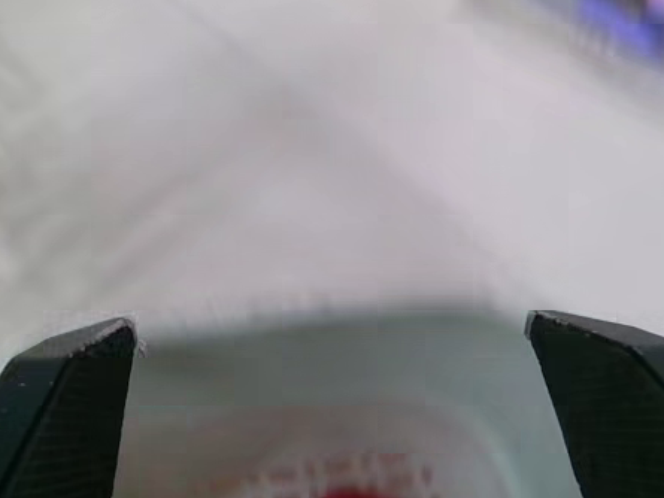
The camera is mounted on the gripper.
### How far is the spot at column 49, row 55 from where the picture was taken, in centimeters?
26.6

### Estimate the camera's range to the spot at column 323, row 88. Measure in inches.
11.2

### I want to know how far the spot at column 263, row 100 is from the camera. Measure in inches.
10.8

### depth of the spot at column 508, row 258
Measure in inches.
9.6

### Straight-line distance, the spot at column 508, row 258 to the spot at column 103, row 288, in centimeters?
15.8

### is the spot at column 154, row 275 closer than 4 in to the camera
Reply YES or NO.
NO

